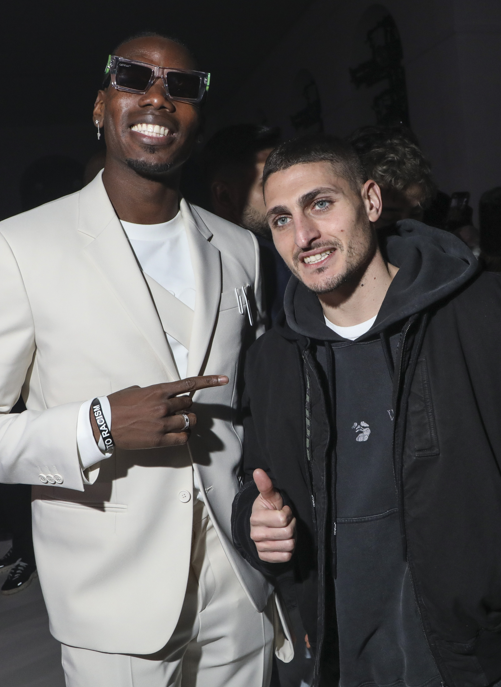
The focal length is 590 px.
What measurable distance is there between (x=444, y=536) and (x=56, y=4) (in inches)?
332

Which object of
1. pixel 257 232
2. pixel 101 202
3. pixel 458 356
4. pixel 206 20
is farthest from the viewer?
pixel 206 20

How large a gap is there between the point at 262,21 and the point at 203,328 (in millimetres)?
9040

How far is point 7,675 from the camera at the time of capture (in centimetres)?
316

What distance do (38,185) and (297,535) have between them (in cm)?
1091

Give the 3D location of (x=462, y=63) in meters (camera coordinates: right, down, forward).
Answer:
(2.16, -2.86, 6.05)

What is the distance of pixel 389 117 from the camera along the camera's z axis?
24.6 ft

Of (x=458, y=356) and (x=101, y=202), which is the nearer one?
(x=458, y=356)

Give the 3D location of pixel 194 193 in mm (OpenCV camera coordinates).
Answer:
(-364, -979, 3873)

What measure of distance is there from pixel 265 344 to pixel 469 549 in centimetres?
81

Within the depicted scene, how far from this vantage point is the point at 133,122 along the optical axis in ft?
5.84

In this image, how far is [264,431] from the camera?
1.78m

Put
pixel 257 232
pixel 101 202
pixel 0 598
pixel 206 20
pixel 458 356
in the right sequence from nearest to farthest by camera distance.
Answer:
1. pixel 458 356
2. pixel 101 202
3. pixel 257 232
4. pixel 0 598
5. pixel 206 20

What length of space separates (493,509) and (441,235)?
783 mm

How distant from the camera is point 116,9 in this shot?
318 inches

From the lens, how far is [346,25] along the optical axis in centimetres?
800

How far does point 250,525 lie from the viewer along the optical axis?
64.0 inches

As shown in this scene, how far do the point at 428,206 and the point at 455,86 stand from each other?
4.23m

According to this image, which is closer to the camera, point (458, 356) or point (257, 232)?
point (458, 356)

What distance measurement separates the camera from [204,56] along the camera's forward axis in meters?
10.3

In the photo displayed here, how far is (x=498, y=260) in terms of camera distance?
132 inches

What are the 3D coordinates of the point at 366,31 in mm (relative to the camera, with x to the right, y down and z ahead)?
(1533, -4122, 7832)

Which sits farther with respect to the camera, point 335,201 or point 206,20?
point 206,20
